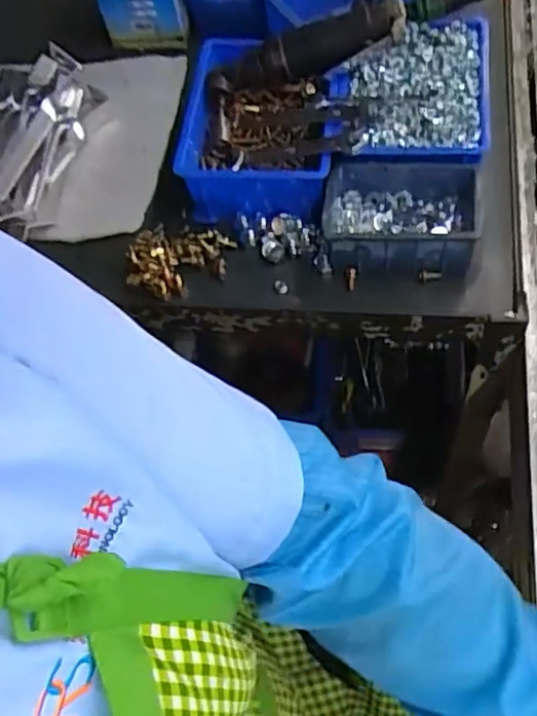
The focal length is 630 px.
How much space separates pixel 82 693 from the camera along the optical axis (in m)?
0.204

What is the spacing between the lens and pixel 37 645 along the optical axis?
0.637ft

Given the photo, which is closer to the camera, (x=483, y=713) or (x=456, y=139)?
(x=483, y=713)

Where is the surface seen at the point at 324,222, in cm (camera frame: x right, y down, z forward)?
(5.6, -11.8, 61.8)

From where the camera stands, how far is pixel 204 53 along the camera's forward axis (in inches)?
28.95

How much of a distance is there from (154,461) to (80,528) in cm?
3.8

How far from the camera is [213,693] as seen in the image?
0.795 feet

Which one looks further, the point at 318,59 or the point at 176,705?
the point at 318,59

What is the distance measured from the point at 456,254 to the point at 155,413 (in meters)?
0.421

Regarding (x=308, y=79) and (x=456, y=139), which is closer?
(x=456, y=139)

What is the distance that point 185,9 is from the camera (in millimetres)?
874

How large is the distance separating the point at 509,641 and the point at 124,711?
8.41 inches

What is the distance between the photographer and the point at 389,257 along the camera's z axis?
61.6 cm

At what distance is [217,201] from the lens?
69.1cm

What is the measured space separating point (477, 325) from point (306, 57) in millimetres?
319

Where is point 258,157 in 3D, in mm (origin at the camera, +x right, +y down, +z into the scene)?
(-4, -190, 688)

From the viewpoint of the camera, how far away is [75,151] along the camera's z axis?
785 mm

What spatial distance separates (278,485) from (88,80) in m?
0.654

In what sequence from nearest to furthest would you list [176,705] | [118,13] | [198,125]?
[176,705], [198,125], [118,13]

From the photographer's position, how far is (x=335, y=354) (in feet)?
3.234

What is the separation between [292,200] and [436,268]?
158mm

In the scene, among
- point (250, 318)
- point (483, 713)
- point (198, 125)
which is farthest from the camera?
point (198, 125)

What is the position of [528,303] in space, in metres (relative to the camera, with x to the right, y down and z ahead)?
(0.245, -0.047, 0.586)
